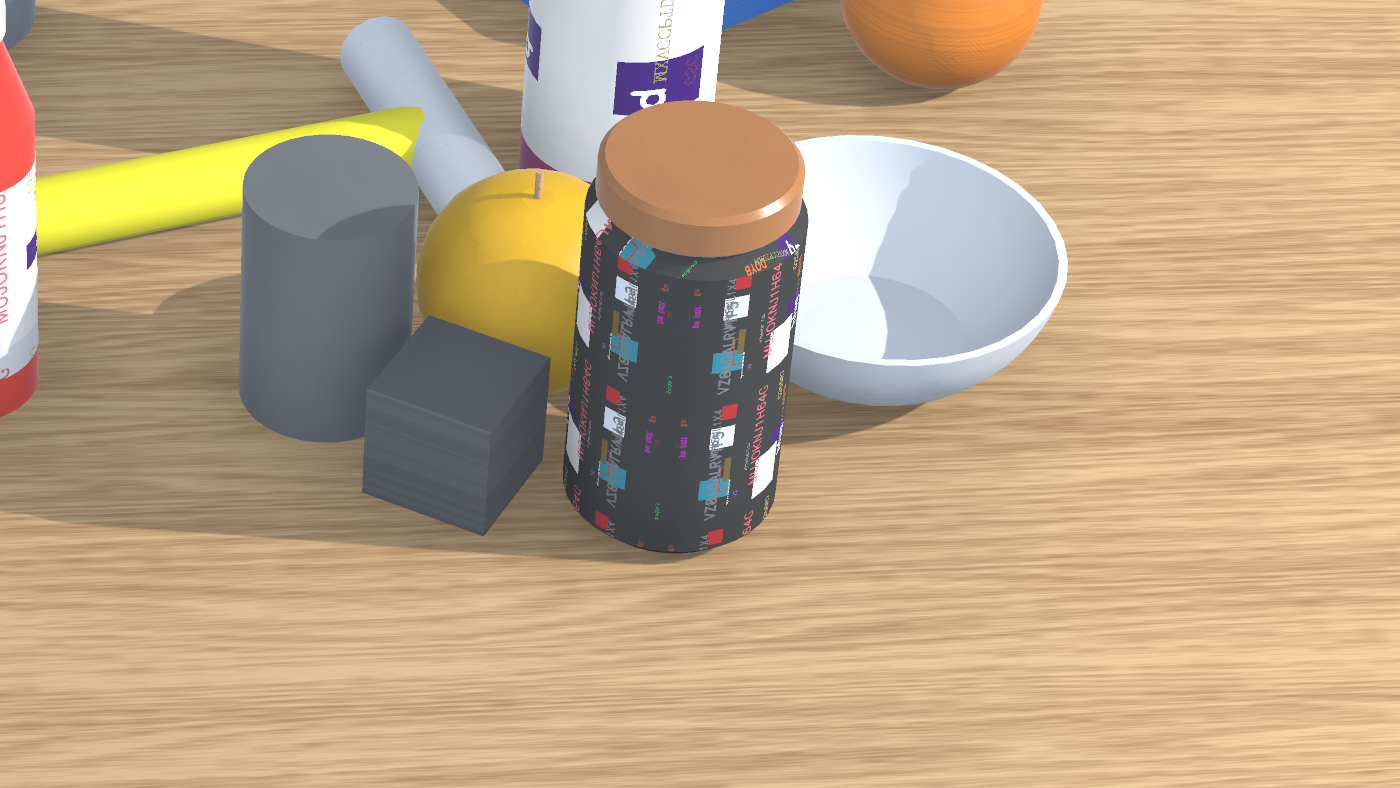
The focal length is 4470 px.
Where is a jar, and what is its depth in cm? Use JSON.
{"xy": [685, 326], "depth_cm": 132.4}
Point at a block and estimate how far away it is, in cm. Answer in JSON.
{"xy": [455, 425], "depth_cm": 136.5}
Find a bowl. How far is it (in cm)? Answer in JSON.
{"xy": [916, 271], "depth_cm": 149.7}
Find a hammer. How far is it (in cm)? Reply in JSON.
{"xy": [218, 169], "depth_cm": 148.3}
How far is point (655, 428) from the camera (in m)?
1.35
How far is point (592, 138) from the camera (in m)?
1.50
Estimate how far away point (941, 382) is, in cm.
141.5
